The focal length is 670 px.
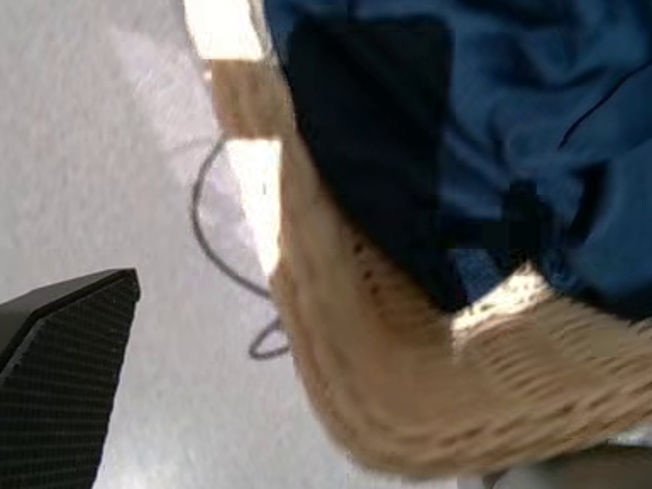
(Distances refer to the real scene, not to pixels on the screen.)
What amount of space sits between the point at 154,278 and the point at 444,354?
1.416 ft

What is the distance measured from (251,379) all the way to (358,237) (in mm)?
410

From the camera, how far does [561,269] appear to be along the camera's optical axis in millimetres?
238

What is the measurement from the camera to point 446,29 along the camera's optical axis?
20.3cm

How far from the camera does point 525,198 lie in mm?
226

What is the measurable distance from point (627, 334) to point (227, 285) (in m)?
0.435

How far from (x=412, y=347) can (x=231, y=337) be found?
15.89 inches

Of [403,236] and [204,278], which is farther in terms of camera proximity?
[204,278]

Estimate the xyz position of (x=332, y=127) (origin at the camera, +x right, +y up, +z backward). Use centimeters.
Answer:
(0.2, 3.9, -22.2)

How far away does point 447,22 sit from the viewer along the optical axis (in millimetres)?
203

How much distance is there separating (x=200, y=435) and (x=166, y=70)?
0.340 metres

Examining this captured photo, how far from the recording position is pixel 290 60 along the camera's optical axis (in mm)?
218

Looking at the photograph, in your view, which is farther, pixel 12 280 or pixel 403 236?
pixel 12 280

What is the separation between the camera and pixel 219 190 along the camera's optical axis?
0.608 meters

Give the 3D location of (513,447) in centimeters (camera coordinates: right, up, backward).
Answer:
(5.6, -6.0, -19.7)

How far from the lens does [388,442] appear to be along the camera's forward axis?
0.197m

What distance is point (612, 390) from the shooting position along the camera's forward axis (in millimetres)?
202

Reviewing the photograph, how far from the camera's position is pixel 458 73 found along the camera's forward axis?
0.207 m

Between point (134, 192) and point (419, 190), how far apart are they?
1.444 ft

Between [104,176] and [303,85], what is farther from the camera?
[104,176]

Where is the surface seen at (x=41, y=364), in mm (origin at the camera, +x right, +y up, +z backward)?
(-34, -14, -81)
